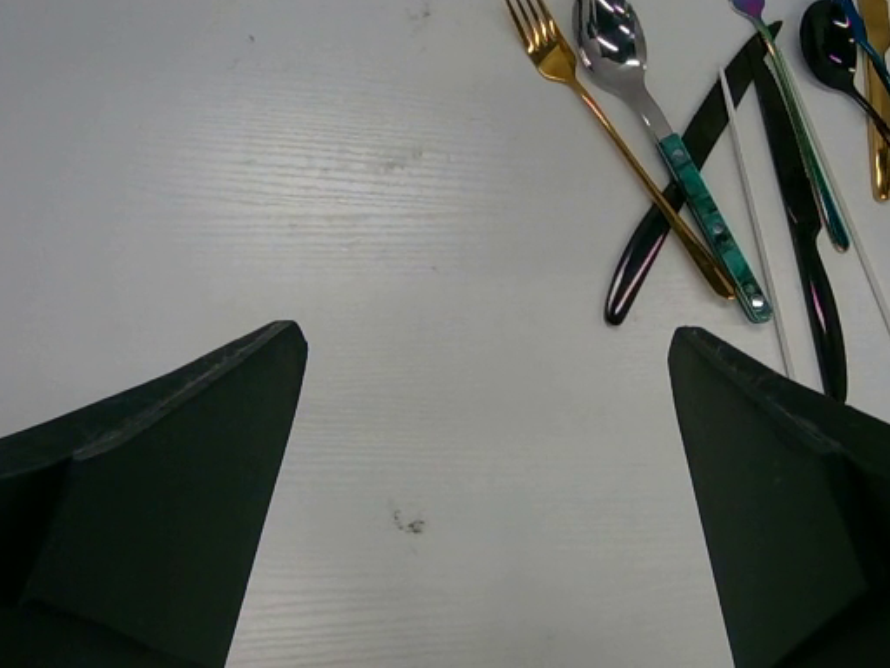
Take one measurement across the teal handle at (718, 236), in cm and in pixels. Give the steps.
Physical size ≈ 11.4 cm
Edge pixels: (665, 137), (764, 321)
Size in the image = √((764 - 665)² + (321 - 137)²) = 209 px
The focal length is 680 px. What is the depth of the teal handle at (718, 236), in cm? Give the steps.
Depth = focal length × physical size / size in the image = 680 × 11.4 / 209 = 37.1 cm
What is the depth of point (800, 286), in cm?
38.8
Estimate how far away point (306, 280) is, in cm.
34.4
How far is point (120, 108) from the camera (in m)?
0.343
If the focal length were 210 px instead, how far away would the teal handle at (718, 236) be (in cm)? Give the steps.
Depth = focal length × physical size / size in the image = 210 × 11.4 / 209 = 11.5 cm
